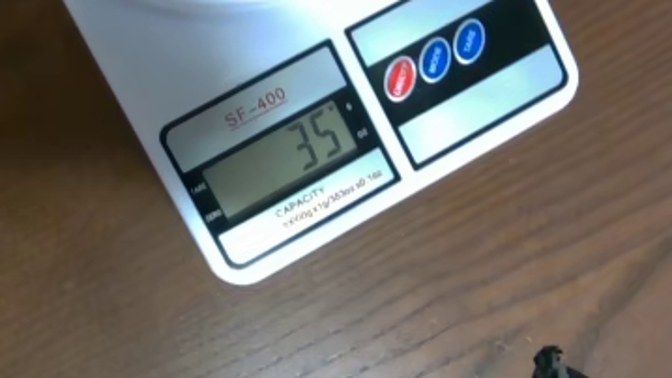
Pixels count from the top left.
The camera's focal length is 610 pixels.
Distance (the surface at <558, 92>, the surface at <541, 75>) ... 1 centimeter
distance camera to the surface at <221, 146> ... 21 centimeters
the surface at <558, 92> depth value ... 24 centimeters
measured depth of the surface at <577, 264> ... 24 centimeters
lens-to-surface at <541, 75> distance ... 23 centimeters
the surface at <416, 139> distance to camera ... 22 centimeters
